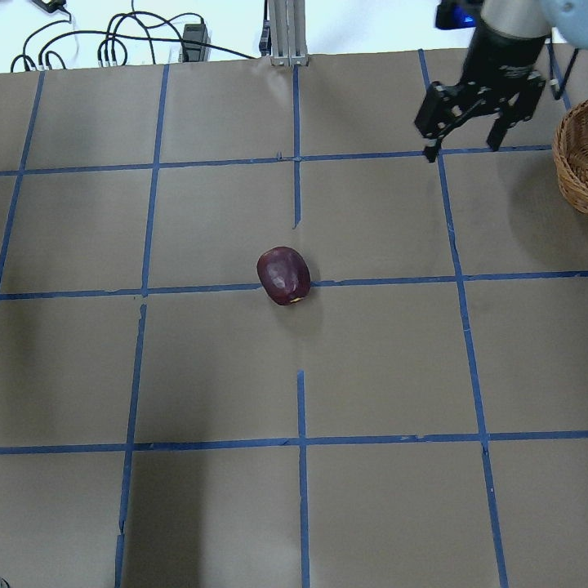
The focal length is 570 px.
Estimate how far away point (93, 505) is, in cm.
76.8
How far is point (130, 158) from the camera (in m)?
1.000
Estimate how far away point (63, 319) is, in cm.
88.0
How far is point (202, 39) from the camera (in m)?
1.202
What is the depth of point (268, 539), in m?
0.737
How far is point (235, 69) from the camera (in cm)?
108.1
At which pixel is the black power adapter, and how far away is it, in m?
(191, 52), 1.169 m
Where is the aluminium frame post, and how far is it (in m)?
(287, 18), 0.974 m
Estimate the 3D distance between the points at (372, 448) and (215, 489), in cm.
22.0
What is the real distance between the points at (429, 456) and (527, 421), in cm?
14.3
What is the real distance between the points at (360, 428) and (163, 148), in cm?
58.8
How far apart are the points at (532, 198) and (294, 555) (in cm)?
65.1
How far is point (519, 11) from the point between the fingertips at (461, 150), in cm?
20.4
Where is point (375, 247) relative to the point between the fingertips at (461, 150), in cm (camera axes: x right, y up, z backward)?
-8.6, -11.2, -16.7
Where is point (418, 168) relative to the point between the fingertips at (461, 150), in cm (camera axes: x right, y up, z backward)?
-0.4, 2.6, -22.3
